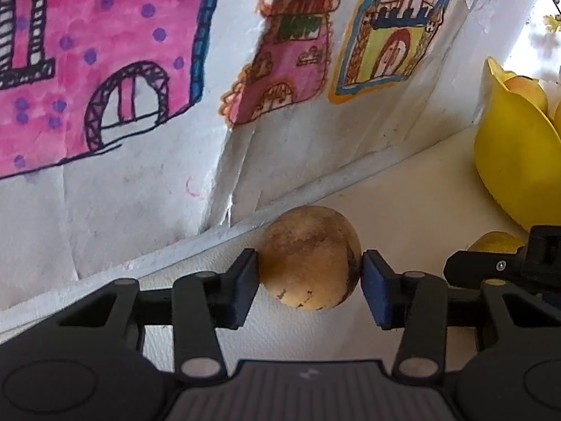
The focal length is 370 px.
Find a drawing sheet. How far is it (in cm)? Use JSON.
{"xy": [105, 23], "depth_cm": 6.7}
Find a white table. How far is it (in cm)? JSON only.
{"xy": [406, 193], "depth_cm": 26.5}
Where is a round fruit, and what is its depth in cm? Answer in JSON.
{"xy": [310, 256], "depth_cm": 13.7}
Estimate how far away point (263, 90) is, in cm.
11.4
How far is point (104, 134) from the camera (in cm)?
8.3
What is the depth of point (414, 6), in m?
0.15
